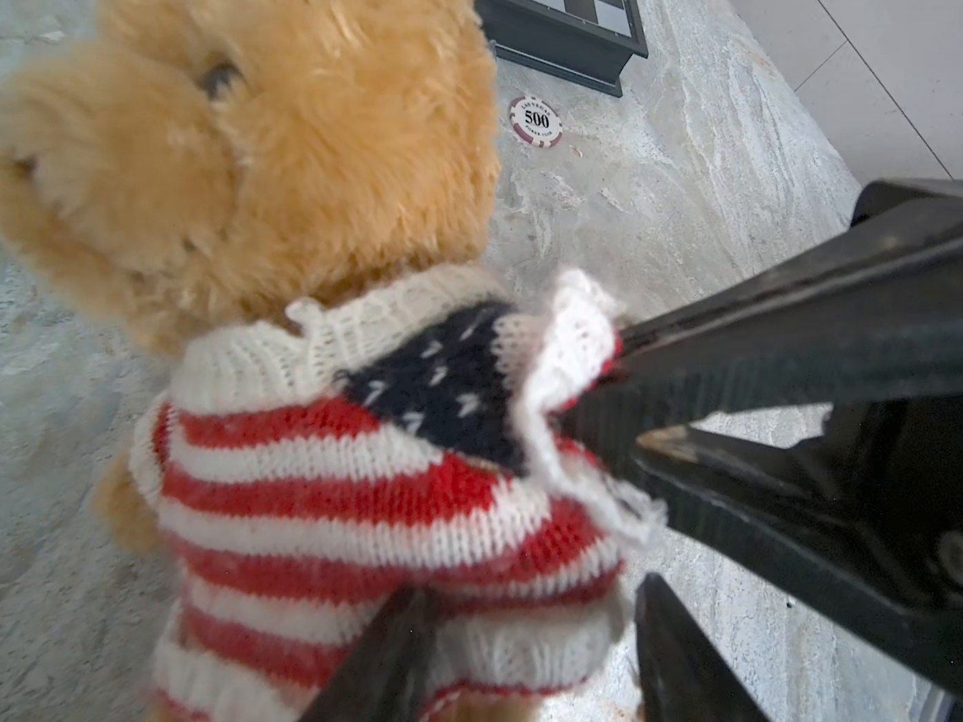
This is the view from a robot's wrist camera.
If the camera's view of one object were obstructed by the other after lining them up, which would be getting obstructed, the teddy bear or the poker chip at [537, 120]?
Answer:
the poker chip
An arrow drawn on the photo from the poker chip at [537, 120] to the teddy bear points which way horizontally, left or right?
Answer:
left
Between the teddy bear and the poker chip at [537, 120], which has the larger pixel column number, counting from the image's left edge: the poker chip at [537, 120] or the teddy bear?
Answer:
the poker chip
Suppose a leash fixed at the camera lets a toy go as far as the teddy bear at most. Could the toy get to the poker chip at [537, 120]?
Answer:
no
